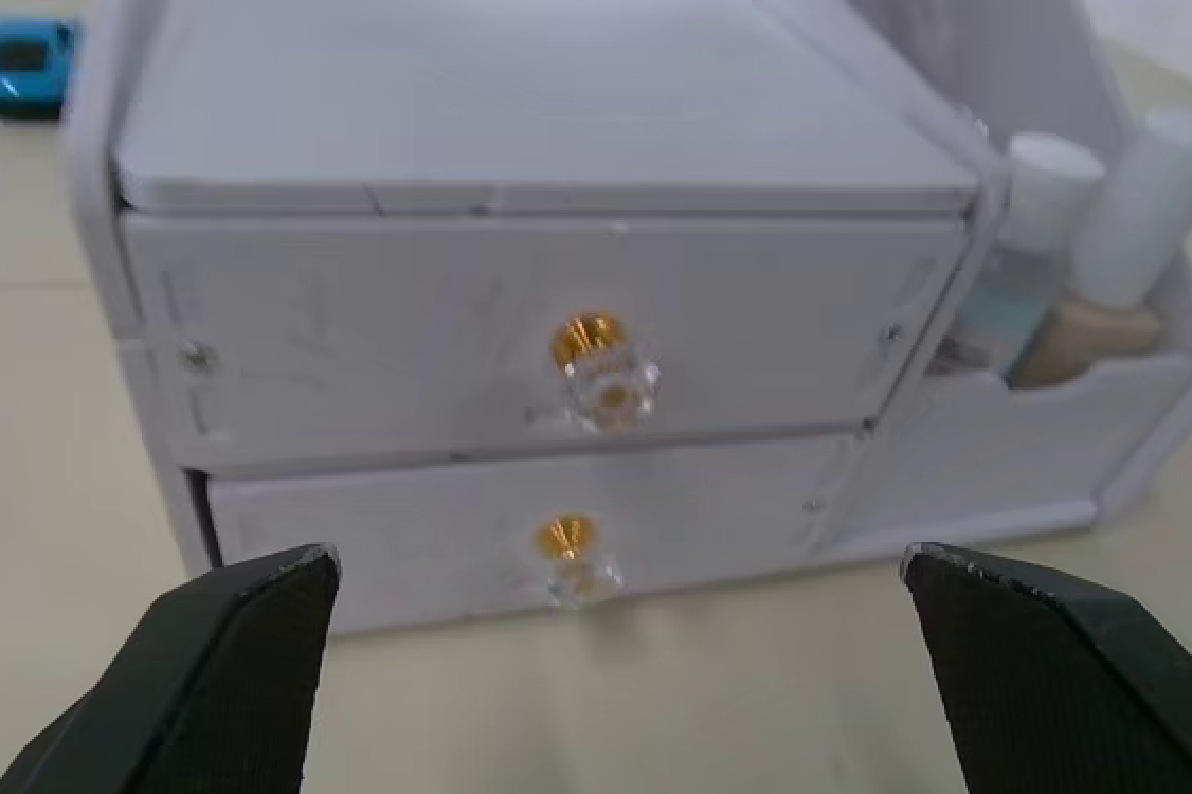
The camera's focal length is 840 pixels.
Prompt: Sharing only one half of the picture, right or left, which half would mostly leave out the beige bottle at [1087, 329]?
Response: left

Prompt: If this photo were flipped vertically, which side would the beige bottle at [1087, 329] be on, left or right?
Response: right

